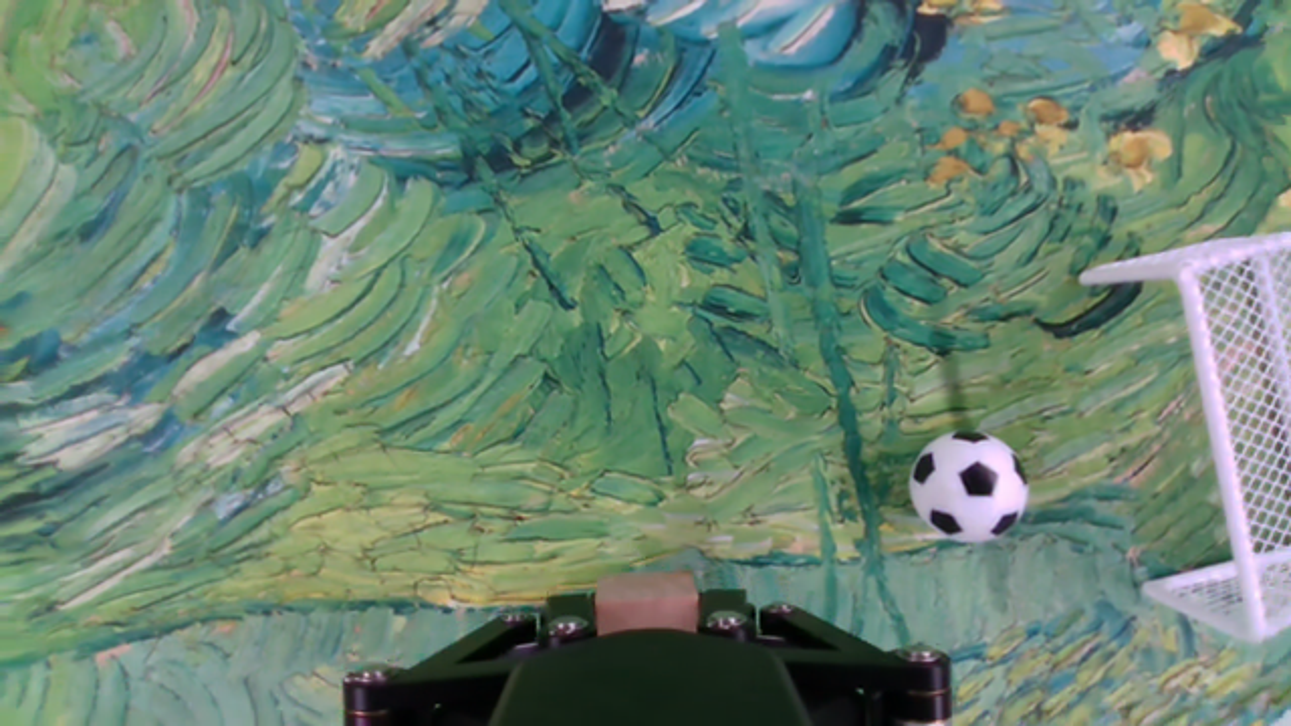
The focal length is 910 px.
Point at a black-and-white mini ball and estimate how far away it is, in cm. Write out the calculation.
Pixel: (965, 476)
Endpoints: (969, 432), (969, 541)
Size in pixels = 541 − 432 = 109 px
True size ≈ 3.4 cm
Depth = focal length × true size / size in pixels = 910 × 3.4 / 109 = 28.4 cm
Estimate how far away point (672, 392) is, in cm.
30.6
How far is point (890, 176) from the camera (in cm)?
30.7
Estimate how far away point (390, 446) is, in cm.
30.3
